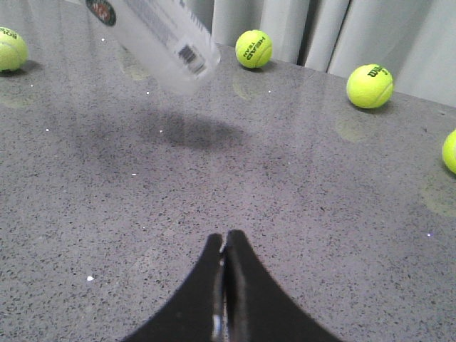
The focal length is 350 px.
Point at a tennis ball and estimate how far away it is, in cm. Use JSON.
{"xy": [13, 46], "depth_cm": 53.8}
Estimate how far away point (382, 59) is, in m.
0.628
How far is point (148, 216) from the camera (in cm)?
34.7
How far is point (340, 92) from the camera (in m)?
0.604
